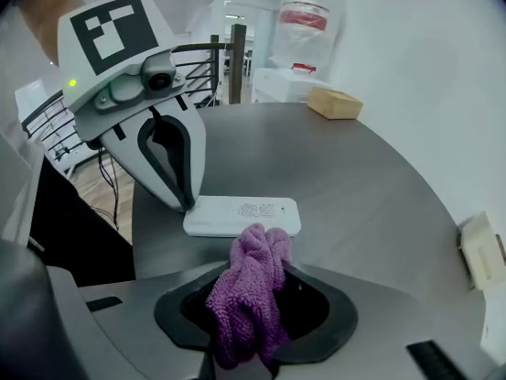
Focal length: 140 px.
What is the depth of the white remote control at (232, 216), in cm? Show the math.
Physical size: about 12.6 cm
Edges: (185, 216), (298, 216)
Apparent size = 298 - 185 = 113 px
Distance = focal length * physical size / apparent size = 140 * 12.6 / 113 = 15.6 cm
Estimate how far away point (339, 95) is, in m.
0.397
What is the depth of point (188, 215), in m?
0.139
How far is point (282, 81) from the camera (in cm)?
45.8
